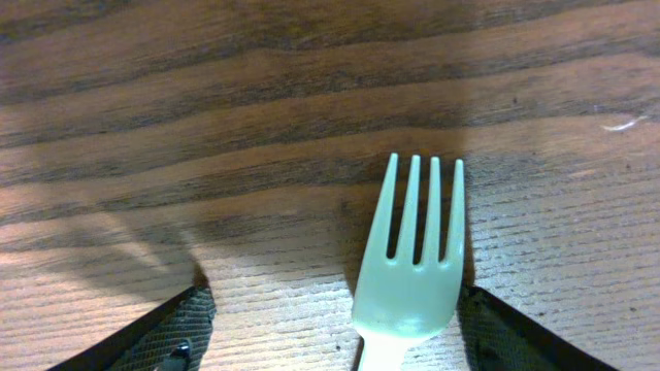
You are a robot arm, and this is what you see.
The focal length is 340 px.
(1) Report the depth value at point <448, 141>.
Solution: about 77 mm
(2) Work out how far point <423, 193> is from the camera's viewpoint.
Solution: about 82 mm
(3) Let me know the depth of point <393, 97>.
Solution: about 72 mm
